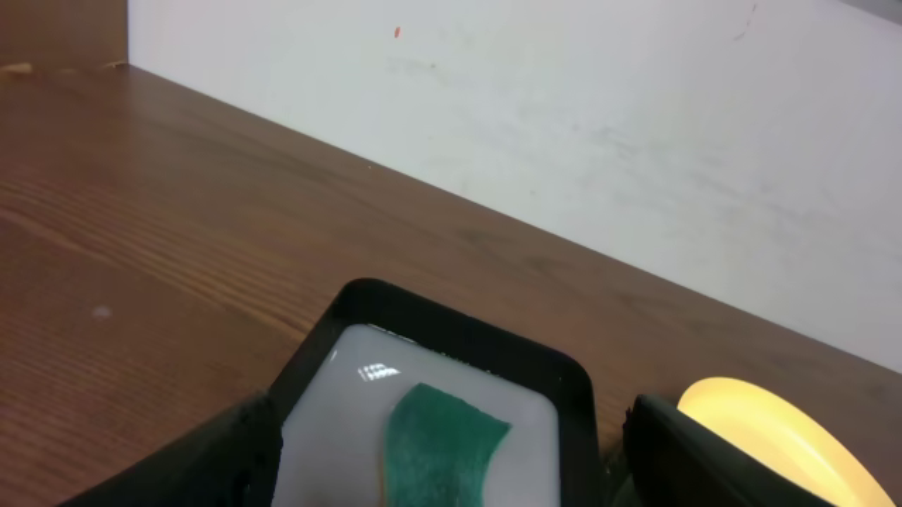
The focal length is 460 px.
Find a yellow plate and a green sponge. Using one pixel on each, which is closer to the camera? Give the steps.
Yellow plate: pixel (740, 410), depth ≈ 36.5 cm
Green sponge: pixel (443, 437), depth ≈ 25.3 cm
Depths: 25.3 < 36.5
Closer: green sponge
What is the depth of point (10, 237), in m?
0.310
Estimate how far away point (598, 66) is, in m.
0.505
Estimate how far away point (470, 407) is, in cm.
27.7
